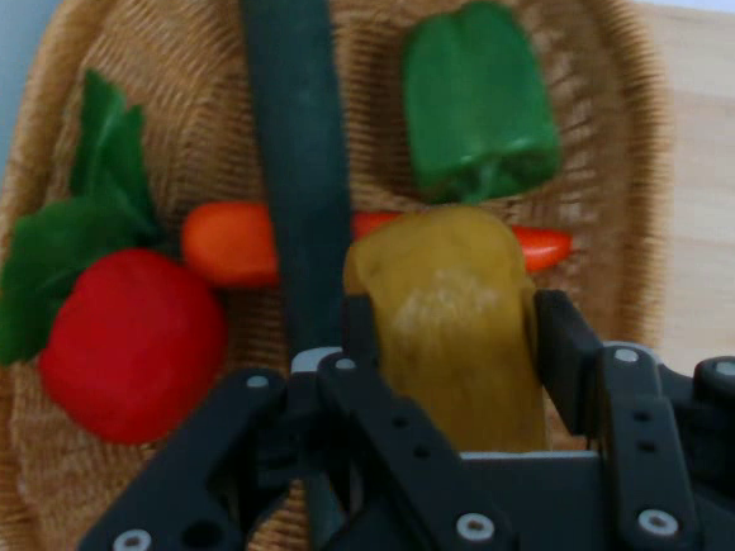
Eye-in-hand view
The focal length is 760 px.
the red tomato depth (from camera) (centimeters) = 30.6
the green pepper at (478, 100) breadth (centimeters) = 5.7
the green pepper at (478, 100) len (centimeters) = 8.2
camera-to-orange carrot distance (centimeters) = 33.9
nearer the camera, the yellow pepper at (454, 322) or the green pepper at (478, 100) = yellow pepper
